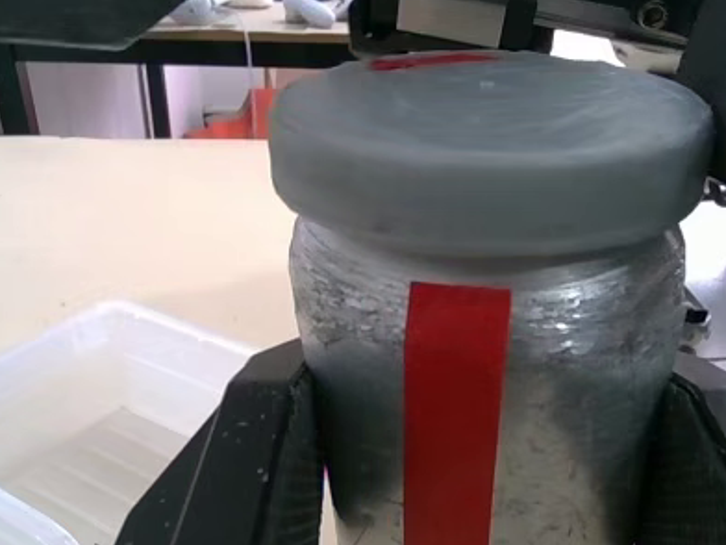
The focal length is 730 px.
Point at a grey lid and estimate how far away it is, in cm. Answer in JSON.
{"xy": [471, 152], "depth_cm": 6.3}
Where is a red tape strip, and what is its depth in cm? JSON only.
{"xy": [460, 325], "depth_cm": 6.9}
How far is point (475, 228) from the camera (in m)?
0.064
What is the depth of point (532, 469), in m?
0.075
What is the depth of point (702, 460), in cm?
7.2
